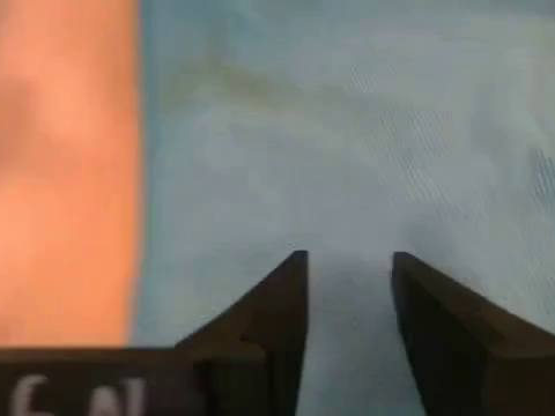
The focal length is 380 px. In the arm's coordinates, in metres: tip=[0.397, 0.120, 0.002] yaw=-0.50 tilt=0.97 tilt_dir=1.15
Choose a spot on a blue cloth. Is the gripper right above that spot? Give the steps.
Blue cloth: pixel (459, 132)
Spot straight below the gripper: (358, 282)
Gap right in the picture ≈ 0.042 m
Gap up in the picture ≈ 0.058 m
Picture right, in the arm's axes = (cos(yaw), sin(yaw)) = (cos(-0.50), sin(-0.50)) = (0.878, -0.479)
Picture up, in the arm's axes = (-sin(yaw), cos(yaw)) = (0.479, 0.878)
Move = gap right × picture right + gap up × picture up = 0.042 × (0.878, -0.479) + 0.058 × (0.479, 0.878) = (0.065, 0.031) m
Goal = tip + move = (0.397, 0.120) + (0.065, 0.031) = (0.462, 0.151) m
Length of the move = √(0.065² + 0.031²) = 0.072 m
Lined up (within 0.02 m)? 0.072 ≥ 0.02, so no
